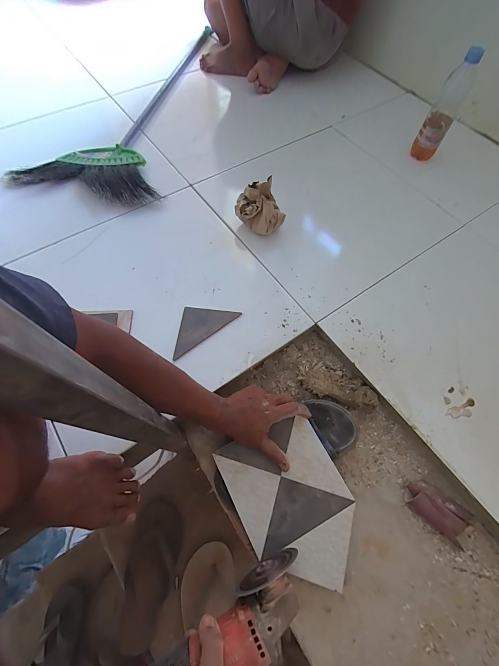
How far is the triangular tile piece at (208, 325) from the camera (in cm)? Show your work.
Edge pixels: (173, 360), (241, 312)
True span ≈ 16.6 cm
Span in the image = sqrt((241 - 173)^2 + (360 - 312)^2) = 83 px
Focal length ≈ 300 px
Depth = focal length * true span / span in the image = 300 * 16.6 / 83 = 60.0 cm
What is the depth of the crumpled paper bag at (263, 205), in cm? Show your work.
Edge pixels: (249, 184), (267, 235)
True span ≈ 12.6 cm
Span in the image = sqrt((267 - 249)^2 + (235 - 184)^2) = 54 px
Depth = focal length * true span / span in the image = 300 * 12.6 / 54 = 70.0 cm
